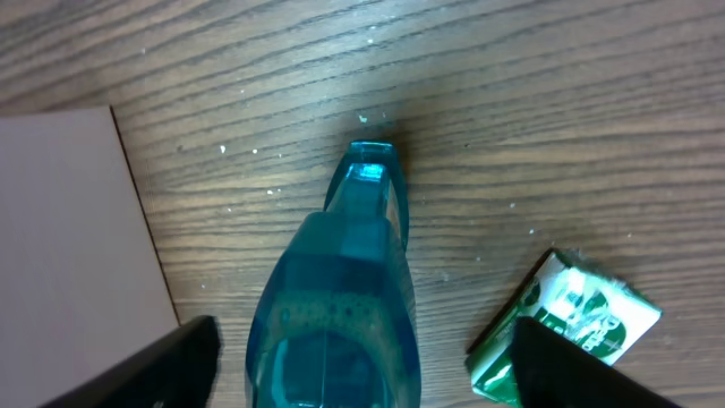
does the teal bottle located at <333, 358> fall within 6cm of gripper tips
Yep.
